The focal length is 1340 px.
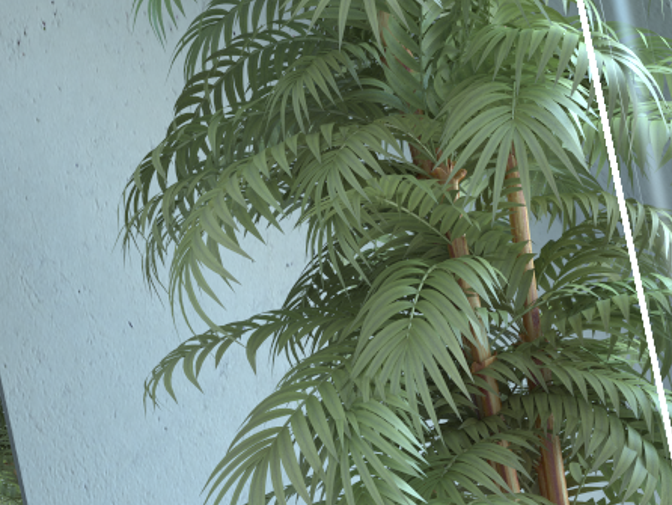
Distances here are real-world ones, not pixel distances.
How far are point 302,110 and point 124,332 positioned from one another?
40.2 inches

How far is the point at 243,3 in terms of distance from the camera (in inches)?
81.0

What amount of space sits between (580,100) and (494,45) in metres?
0.12

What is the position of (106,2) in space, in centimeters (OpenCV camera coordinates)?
(-47, -52, 276)

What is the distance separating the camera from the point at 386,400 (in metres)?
1.51

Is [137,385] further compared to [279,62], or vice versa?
[137,385]

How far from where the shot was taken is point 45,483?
101 inches

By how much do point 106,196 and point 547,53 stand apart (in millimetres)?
1443

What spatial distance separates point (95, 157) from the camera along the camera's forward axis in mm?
2703

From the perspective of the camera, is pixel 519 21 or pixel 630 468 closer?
pixel 630 468

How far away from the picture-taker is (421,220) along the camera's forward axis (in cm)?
169

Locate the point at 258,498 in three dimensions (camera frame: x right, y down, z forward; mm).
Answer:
(-84, 266, 1434)

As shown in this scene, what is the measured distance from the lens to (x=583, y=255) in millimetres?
1911

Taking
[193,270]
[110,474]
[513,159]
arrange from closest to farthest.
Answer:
1. [193,270]
2. [513,159]
3. [110,474]

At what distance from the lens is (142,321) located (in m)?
2.71

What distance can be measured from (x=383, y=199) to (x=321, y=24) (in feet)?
1.22

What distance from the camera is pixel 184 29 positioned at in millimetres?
2839

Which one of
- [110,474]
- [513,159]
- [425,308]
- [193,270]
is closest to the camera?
[193,270]

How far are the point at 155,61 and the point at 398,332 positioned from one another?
1.42 metres

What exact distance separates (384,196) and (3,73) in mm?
1258

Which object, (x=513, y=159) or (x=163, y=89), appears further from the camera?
(x=163, y=89)

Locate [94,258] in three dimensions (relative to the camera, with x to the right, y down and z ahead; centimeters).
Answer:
(-49, 1, 267)

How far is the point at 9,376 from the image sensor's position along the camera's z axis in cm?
256
